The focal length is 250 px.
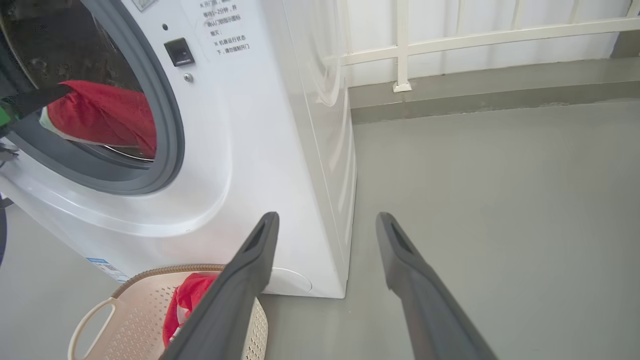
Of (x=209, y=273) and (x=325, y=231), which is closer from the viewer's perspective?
(x=325, y=231)

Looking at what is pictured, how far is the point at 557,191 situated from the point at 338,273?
0.522 metres

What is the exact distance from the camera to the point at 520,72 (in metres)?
0.838

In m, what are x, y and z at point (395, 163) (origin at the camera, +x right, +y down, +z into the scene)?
(0.213, -0.047, 0.696)

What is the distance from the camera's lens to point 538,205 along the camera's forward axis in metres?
0.501

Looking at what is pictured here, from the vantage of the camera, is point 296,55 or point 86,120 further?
point 86,120

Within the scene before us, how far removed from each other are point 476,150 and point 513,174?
0.402ft

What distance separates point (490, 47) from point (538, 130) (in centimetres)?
36.8

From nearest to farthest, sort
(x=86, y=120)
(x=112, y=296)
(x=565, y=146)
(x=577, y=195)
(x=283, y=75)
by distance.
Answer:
1. (x=283, y=75)
2. (x=86, y=120)
3. (x=112, y=296)
4. (x=577, y=195)
5. (x=565, y=146)

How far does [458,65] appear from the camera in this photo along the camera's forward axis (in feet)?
2.925

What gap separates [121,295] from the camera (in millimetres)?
415

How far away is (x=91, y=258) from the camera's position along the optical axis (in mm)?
500

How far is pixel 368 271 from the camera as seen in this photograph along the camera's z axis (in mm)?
475

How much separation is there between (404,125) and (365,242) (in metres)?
0.498

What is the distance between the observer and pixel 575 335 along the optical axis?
1.066 feet

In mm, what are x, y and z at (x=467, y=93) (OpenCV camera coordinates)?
(486, -287, 794)

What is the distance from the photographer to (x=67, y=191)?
0.382 metres
